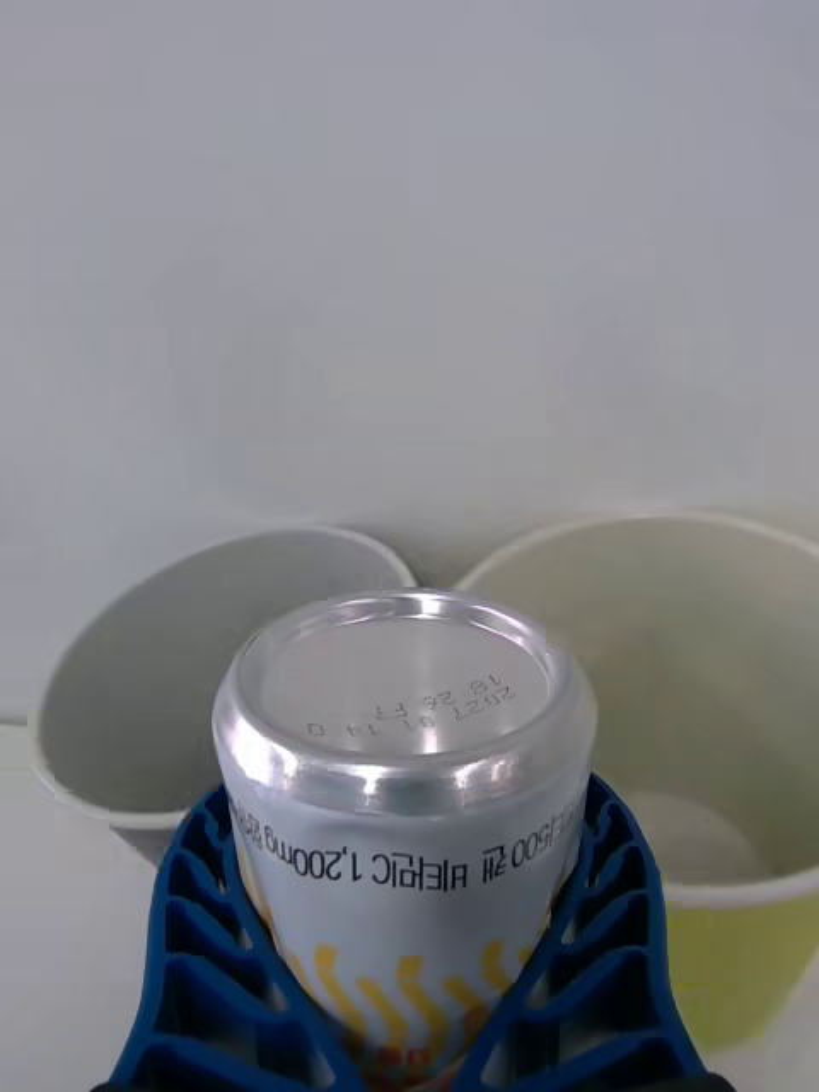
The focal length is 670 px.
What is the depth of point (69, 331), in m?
0.35
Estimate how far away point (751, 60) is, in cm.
22.5
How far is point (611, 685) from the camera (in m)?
0.40
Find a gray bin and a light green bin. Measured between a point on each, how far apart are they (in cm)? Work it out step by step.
Gray bin: at (162, 693), depth ≈ 40.0 cm
Light green bin: at (734, 681), depth ≈ 36.0 cm
Difference in the image plane ≈ 32.3 cm
Depth difference = 40.0 - 36.0 = 4.0 cm
Total distance = sqrt(difference in the image plane^2 + depth difference^2) = sqrt(32.3^2 + 4.0^2) = 32.5 cm
